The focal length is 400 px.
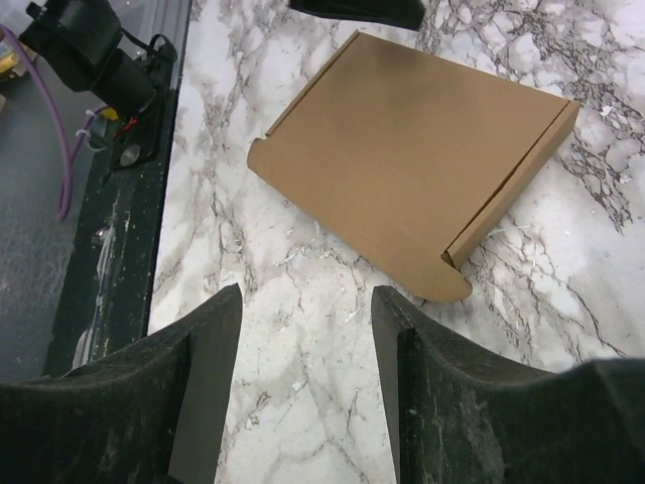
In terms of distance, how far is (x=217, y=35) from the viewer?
516 millimetres

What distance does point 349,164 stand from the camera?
304 mm

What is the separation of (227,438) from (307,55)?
374mm

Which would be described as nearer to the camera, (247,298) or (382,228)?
(382,228)

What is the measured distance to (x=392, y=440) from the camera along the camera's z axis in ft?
0.379

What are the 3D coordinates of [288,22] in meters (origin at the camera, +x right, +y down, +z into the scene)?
(-0.042, -0.260, 0.463)

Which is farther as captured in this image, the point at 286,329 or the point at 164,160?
the point at 164,160

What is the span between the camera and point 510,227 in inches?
10.52

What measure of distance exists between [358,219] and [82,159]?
437 millimetres

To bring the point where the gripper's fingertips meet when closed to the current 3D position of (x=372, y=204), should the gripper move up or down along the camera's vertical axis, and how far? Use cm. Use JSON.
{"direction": "up", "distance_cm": 4.6}

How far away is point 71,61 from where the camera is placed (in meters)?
0.406

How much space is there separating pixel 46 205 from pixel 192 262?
0.292 meters

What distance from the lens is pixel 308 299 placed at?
1.010 feet

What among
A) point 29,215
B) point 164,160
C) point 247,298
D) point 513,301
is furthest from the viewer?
point 29,215

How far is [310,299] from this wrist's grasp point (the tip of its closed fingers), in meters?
0.160

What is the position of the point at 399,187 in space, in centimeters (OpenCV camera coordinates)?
(5.2, -4.0, 27.8)

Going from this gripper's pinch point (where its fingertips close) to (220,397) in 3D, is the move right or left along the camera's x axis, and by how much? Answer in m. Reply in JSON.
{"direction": "left", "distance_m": 0.024}

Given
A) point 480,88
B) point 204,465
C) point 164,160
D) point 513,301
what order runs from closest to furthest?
point 204,465 < point 513,301 < point 480,88 < point 164,160

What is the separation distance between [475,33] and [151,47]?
0.396m

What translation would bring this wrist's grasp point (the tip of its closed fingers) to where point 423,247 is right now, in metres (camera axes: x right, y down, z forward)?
(0.070, -0.016, 0.103)

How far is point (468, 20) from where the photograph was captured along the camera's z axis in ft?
1.159

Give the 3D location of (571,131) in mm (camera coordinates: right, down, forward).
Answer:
(174, -79, 275)

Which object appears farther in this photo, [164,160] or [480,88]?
[164,160]

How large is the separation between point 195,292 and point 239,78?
257mm

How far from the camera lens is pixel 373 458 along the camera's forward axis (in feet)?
0.805

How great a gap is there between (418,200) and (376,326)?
145 mm

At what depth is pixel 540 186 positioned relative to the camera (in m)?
0.270
